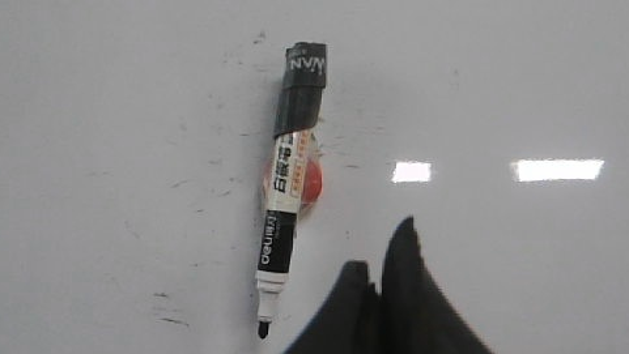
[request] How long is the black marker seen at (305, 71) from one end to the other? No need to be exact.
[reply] 6 inches
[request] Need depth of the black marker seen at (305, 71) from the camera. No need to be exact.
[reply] 12 inches
